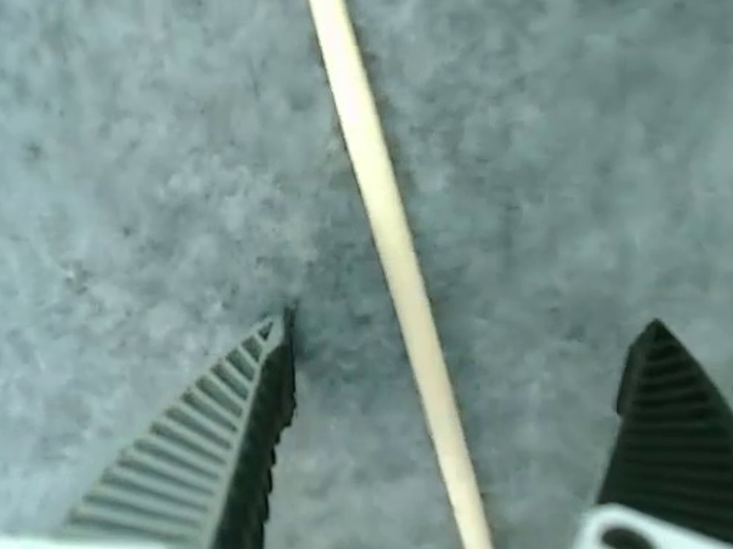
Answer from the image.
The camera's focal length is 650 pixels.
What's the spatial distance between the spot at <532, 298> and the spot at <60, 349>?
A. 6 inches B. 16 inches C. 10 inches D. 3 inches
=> D
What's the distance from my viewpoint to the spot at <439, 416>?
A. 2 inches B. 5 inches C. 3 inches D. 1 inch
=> B
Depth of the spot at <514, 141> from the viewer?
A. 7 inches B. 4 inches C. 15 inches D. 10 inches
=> B
